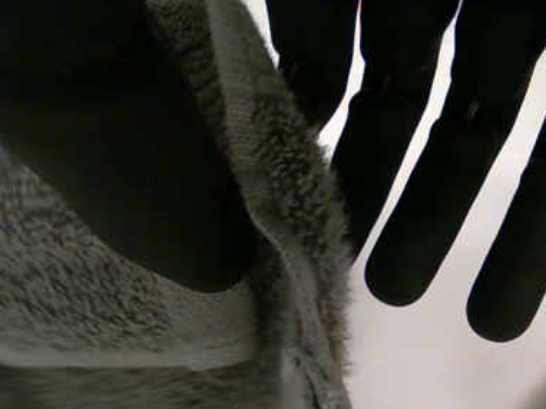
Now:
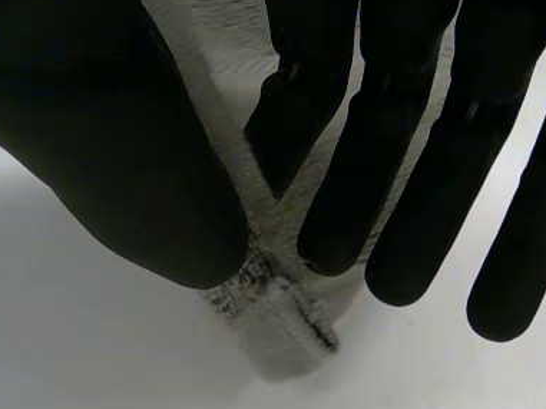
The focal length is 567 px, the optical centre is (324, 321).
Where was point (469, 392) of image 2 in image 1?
out of view
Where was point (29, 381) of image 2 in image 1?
out of view
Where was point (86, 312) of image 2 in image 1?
out of view
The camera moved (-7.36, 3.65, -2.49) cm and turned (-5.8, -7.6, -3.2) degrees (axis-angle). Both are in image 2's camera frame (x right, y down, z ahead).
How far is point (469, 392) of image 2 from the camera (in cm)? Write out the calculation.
In image 1: out of view, so can't triangulate
Depth ≈ 24.7 cm
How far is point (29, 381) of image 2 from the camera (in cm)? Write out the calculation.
In image 1: out of view, so can't triangulate
Depth ≈ 16.9 cm
